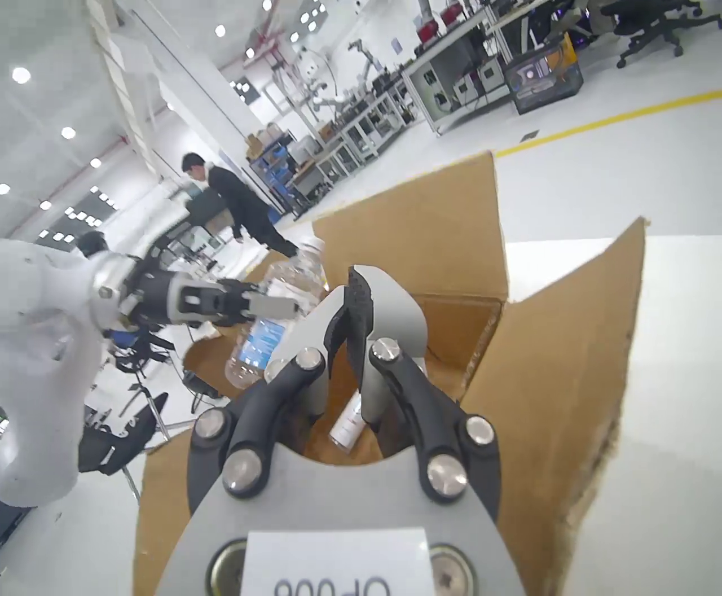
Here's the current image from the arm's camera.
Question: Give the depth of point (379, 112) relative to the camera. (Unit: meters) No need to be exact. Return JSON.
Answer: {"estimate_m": 4.96}

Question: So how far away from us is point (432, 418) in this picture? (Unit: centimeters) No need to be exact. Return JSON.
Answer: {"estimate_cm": 7}

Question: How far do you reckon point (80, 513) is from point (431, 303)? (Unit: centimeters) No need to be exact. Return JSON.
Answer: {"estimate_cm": 375}

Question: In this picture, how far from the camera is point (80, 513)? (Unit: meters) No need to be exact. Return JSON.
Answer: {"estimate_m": 2.19}

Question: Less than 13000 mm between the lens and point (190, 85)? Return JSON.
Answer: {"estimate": true}

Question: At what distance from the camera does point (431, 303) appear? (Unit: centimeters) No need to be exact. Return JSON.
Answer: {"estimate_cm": 28}

